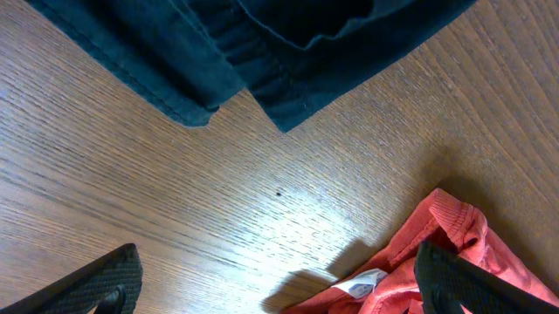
Q: In the image, to point at the navy garment at (190, 51), up or down for the end effector? Tell me briefly.
A: Up in the wrist-cam view.
Q: In the image, to point at the small white label at (358, 287), up or down for the end effector? Tell me briefly.
A: Down in the wrist-cam view.
Q: Should the TCP slide left or right to align with the navy garment at (190, 51)? Tell me briefly.
A: Left for the navy garment at (190, 51).
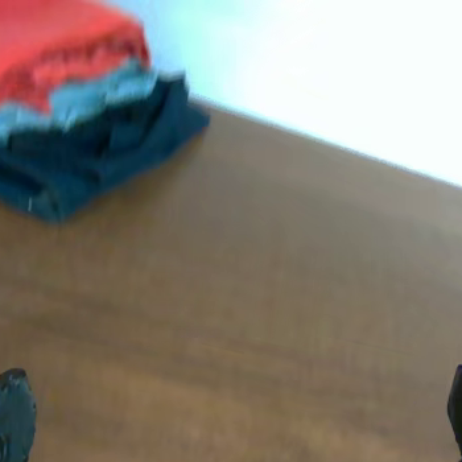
Q: Should the TCP slide left or right to align with the navy garment at (46, 172)? Tell me briefly.
A: Left for the navy garment at (46, 172).
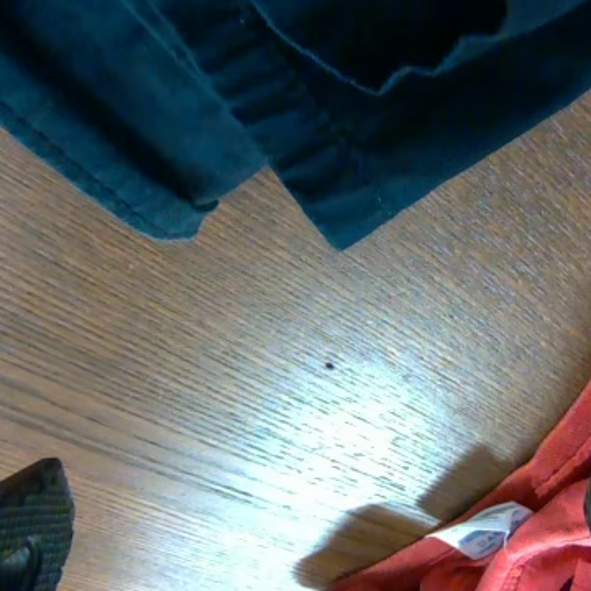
Q: Should the TCP slide left or right to align with the dark navy garment at (164, 96)? Tell me briefly.
A: Left for the dark navy garment at (164, 96).
